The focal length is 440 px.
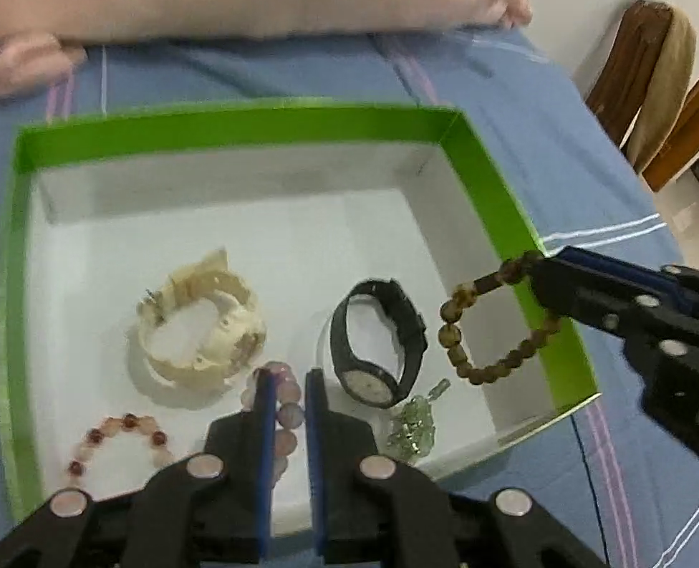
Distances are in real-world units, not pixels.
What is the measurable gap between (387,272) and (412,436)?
107 mm

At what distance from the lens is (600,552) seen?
0.244 metres

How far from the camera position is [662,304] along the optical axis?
0.341 ft

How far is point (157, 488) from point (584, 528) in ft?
1.012

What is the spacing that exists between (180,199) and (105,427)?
145mm

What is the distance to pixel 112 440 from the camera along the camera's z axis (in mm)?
187

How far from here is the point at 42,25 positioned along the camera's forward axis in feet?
0.789

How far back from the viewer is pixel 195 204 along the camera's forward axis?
262mm

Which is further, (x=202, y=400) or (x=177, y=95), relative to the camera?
(x=177, y=95)

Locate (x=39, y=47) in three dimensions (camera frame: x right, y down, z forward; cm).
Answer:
(-23.3, -18.5, 24.1)

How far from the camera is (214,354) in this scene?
0.188 meters

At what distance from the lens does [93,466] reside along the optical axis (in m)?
0.177

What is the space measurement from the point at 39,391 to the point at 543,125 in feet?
1.732

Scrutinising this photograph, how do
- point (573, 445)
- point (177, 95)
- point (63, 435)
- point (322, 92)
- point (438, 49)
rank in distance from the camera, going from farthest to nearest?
point (438, 49), point (322, 92), point (177, 95), point (573, 445), point (63, 435)

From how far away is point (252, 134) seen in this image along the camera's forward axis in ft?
0.779

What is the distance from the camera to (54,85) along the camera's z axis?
27.1 cm

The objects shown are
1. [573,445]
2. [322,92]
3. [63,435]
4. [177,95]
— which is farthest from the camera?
[322,92]

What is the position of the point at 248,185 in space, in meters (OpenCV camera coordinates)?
(-0.065, -0.064, 0.275)

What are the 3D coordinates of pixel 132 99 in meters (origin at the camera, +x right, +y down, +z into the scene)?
(-0.164, -0.144, 0.288)

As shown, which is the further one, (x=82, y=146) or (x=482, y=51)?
(x=482, y=51)

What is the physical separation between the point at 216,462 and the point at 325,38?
0.429 meters

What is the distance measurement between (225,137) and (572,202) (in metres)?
0.345
